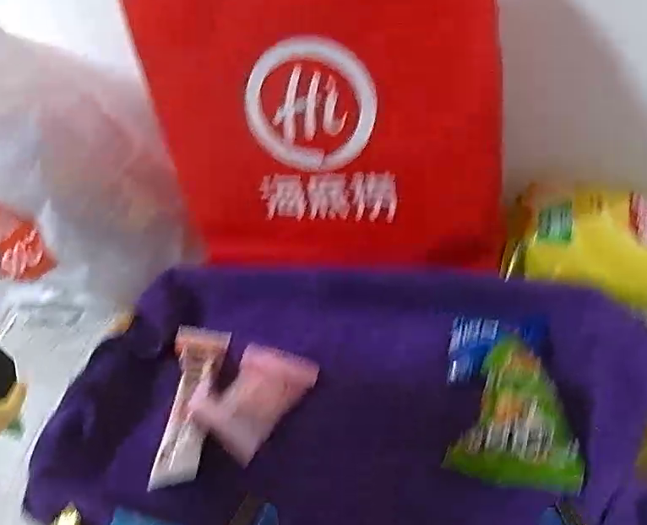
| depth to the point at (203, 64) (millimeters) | 307 |
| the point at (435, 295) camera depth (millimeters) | 339 |
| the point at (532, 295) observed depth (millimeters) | 312 |
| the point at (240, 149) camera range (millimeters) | 340 |
